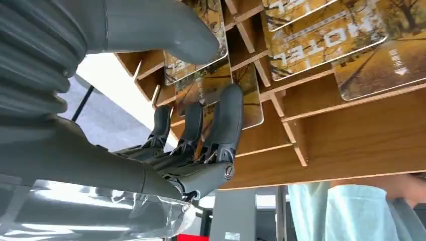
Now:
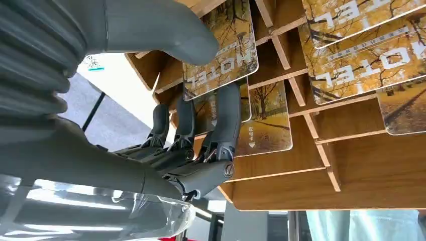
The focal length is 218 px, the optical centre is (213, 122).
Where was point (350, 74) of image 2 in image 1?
[301, 53]
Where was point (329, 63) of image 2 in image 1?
[284, 44]
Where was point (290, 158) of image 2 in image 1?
[262, 138]
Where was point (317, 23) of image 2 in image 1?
[271, 9]
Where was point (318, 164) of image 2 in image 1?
[286, 141]
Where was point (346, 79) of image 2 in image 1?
[298, 57]
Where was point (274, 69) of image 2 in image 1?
[241, 53]
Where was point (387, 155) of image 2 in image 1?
[347, 133]
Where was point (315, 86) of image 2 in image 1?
[273, 65]
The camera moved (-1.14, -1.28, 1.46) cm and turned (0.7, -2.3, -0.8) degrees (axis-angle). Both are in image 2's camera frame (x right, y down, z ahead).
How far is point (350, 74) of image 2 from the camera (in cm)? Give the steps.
In image 1: (301, 53)
Lens distortion: small
Without the rotation = (301, 53) rotated by (-0.7, 2.3, 0.8) degrees = (312, 56)
Parallax in x = 312 - 350 = -38 px
Pixels from centre = 312 - 213 = 99 px
Depth = (focal length * move right - pixels from centre * move ahead) / parallax = (218 * (-1.14) - 99 * 1.46) / (-38) = (-248.52 - 144.54) / (-38) = -393.06 / (-38) = 10.3 cm
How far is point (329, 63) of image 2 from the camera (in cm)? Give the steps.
In image 1: (284, 44)
Lens distortion: small
Without the rotation = (284, 44) rotated by (-0.7, 2.3, 0.8) degrees = (295, 47)
Parallax in x = 295 - 329 = -34 px
Pixels from centre = 295 - 213 = 82 px
Depth = (focal length * move right - pixels from centre * move ahead) / parallax = (218 * (-1.14) - 82 * 1.46) / (-34) = (-248.52 - 119.72) / (-34) = -368.24 / (-34) = 10.8 cm
